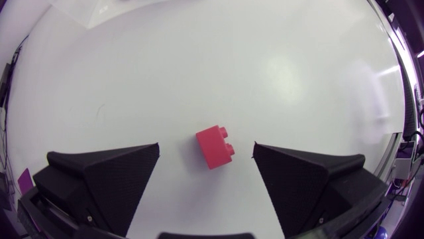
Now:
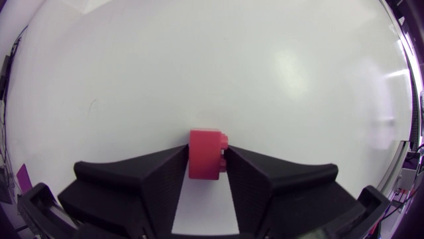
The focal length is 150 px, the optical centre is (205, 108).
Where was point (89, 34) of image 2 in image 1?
[94, 47]
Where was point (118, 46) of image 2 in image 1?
[122, 59]
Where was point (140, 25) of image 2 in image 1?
[140, 41]
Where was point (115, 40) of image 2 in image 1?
[119, 54]
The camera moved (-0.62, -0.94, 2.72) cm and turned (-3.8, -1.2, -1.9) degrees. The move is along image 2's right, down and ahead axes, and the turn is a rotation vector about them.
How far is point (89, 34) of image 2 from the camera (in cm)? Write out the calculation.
Match in image 1: (94, 47)
Lens distortion: too large to triangulate
Estimated depth ≈ 13.6 cm
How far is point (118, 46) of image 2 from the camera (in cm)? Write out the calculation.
Match in image 1: (122, 59)
Lens distortion: too large to triangulate
Estimated depth ≈ 13.2 cm
